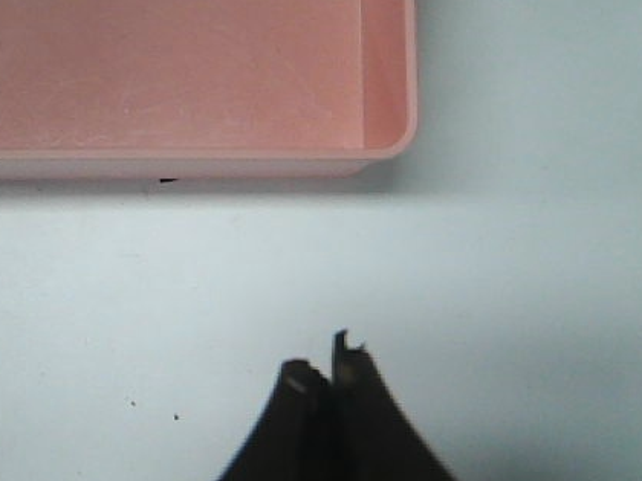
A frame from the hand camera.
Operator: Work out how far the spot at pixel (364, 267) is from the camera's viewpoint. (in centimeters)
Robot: It's about 37 cm away.
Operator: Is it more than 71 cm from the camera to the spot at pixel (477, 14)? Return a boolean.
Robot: False
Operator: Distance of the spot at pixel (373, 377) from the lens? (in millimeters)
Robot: Roughly 104 mm from the viewpoint.
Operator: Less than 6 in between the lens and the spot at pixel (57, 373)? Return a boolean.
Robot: False
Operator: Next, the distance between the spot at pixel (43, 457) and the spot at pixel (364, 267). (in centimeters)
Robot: It comes to 17 cm.
